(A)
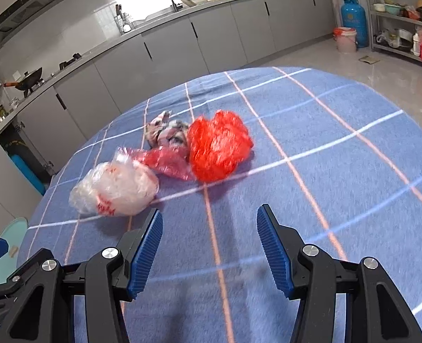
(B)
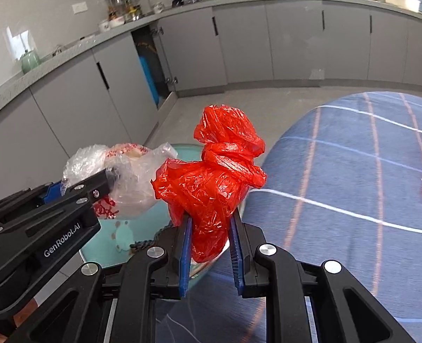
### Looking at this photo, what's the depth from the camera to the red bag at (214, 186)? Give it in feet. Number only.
0.3

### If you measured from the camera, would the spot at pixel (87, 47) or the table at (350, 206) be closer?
table at (350, 206)

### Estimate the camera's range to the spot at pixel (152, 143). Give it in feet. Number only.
4.6

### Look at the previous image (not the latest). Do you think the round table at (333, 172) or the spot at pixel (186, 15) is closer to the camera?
round table at (333, 172)

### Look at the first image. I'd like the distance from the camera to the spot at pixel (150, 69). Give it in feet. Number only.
5.2

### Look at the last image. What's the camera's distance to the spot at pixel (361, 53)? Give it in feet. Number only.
4.0

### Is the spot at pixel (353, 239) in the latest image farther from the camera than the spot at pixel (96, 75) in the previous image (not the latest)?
No

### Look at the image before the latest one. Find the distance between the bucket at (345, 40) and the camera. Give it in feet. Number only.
5.4

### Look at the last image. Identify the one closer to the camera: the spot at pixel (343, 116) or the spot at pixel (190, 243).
spot at pixel (190, 243)

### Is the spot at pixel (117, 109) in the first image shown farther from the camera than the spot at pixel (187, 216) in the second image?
Yes

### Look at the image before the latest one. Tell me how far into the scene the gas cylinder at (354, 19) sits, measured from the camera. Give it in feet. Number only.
5.1

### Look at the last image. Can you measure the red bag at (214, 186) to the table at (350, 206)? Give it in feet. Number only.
0.5

